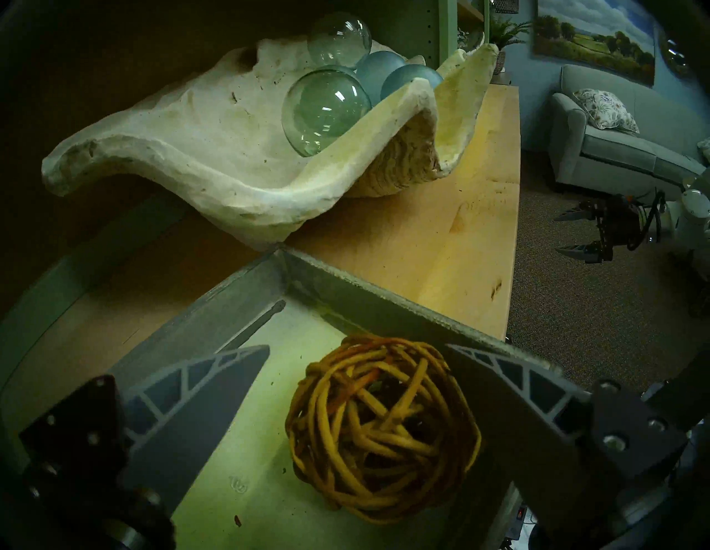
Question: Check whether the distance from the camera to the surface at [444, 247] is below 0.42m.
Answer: yep

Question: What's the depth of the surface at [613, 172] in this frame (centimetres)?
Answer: Roughly 153.1cm from the viewpoint.

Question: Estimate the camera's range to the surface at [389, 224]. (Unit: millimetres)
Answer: It's about 310mm away.

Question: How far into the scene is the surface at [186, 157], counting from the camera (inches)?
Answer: It's roughly 4.9in from the lens.

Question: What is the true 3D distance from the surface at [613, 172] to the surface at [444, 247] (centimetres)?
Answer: ~225.4cm

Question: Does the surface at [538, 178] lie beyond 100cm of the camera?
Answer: yep

